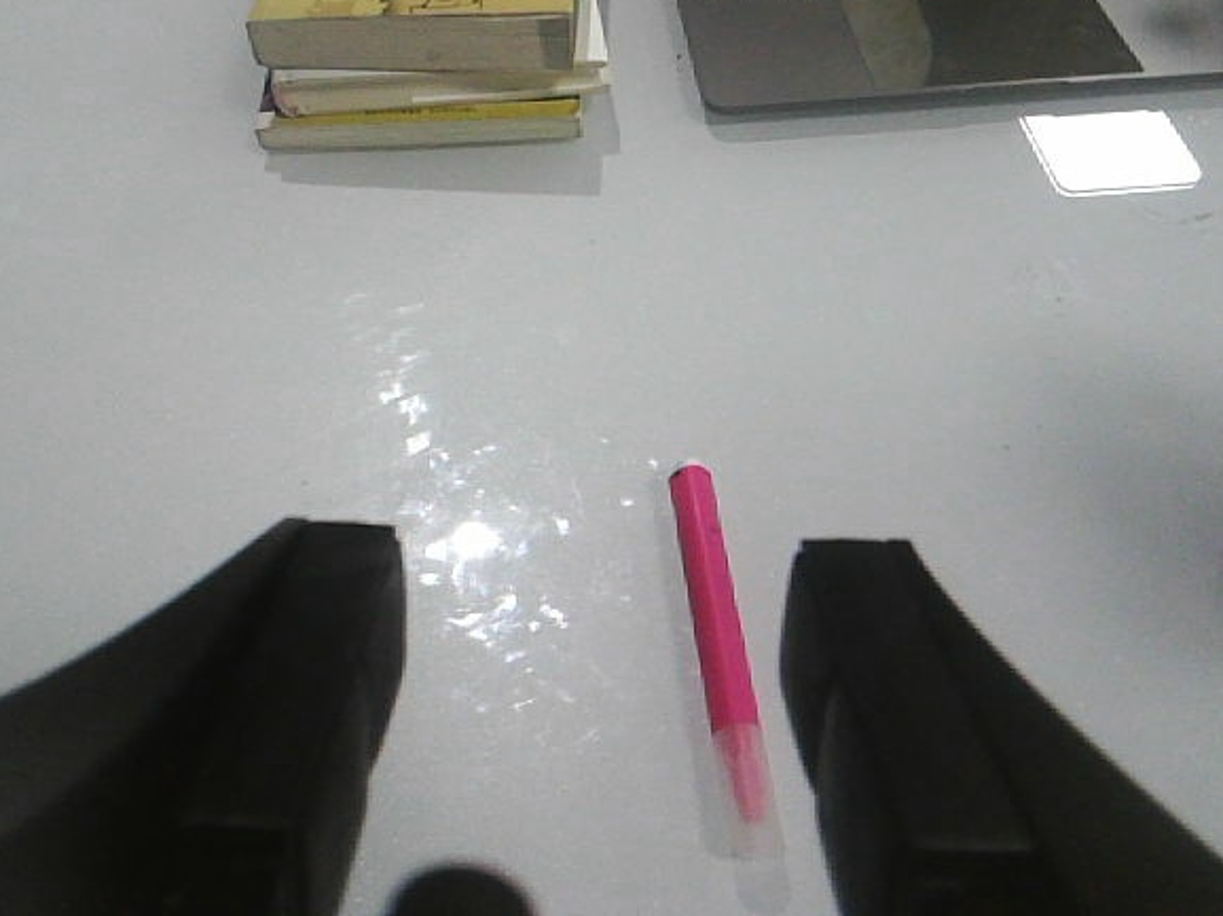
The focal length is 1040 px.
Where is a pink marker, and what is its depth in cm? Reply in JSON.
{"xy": [733, 705], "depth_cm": 31.6}
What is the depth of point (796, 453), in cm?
38.9
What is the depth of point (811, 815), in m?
0.31
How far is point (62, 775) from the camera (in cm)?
6.7
